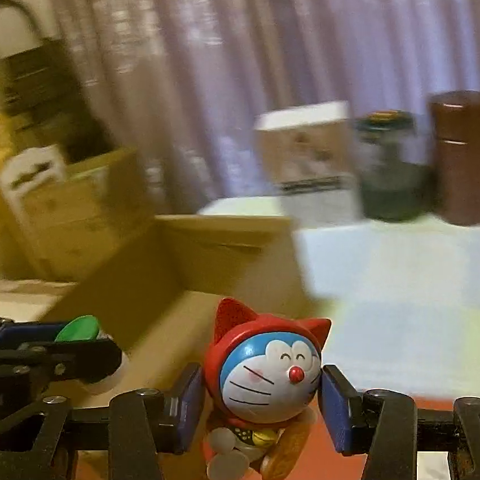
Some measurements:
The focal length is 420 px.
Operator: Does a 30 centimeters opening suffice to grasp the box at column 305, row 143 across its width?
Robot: Yep
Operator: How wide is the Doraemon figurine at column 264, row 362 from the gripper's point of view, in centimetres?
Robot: About 3.1 centimeters
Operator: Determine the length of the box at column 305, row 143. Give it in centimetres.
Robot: About 19.9 centimeters
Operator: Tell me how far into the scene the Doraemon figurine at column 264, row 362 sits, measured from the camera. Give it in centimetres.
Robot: About 12.1 centimeters
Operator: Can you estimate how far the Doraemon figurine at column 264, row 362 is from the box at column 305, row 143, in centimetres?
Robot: About 55.1 centimeters
